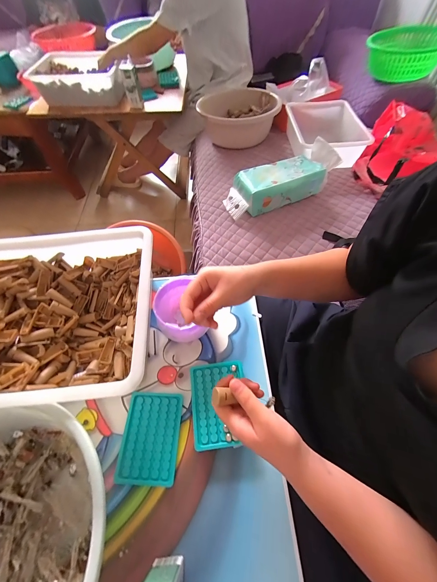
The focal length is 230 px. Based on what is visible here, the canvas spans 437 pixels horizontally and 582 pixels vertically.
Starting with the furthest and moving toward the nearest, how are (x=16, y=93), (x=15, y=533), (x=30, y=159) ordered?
(x=30, y=159)
(x=16, y=93)
(x=15, y=533)

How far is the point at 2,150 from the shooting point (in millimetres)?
1346

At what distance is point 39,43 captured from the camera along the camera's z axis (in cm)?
116.5

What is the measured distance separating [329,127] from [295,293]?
1.07m

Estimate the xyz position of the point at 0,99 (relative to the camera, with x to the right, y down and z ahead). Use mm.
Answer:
(-1091, -962, 1129)

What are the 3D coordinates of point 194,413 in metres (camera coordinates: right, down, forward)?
(-0.042, 0.208, 0.384)

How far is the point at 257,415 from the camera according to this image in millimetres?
258

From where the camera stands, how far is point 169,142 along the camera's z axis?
1235mm

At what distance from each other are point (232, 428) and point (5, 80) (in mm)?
1791

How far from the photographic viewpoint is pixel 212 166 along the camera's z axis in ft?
2.97

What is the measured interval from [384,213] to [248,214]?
505mm

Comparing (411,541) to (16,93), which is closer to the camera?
(411,541)

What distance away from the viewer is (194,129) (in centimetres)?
118.6

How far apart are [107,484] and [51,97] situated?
137.0 centimetres

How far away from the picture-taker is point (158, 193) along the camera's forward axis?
5.204 ft

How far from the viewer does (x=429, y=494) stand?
0.19 metres

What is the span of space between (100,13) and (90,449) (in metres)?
2.26

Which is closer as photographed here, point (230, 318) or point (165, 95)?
point (230, 318)

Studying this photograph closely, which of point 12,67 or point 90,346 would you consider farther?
point 12,67

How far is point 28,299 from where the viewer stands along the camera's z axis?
0.45 meters

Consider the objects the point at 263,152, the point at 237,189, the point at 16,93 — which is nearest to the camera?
the point at 237,189

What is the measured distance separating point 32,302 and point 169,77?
3.930 ft

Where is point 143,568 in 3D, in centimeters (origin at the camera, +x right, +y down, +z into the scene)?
(-10.4, 38.5, 31.3)
